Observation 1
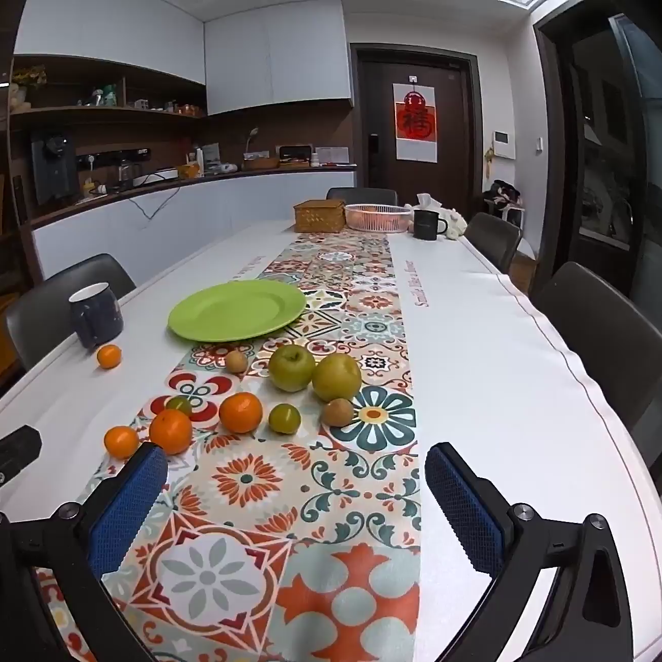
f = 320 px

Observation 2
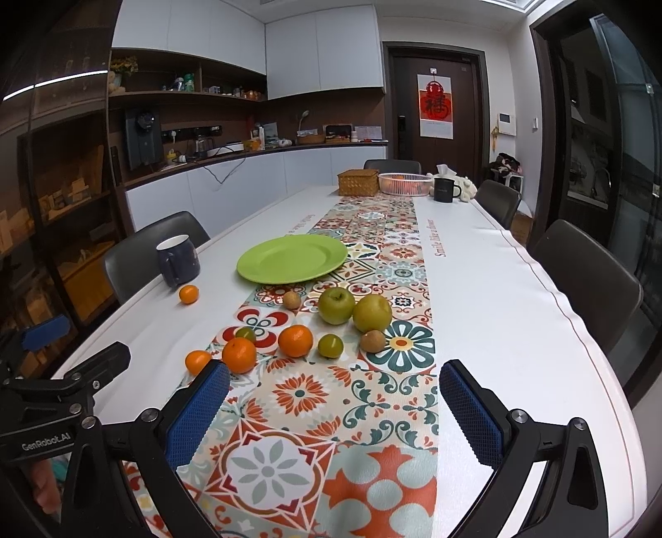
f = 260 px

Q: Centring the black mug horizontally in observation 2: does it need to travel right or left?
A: right
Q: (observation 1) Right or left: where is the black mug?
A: left
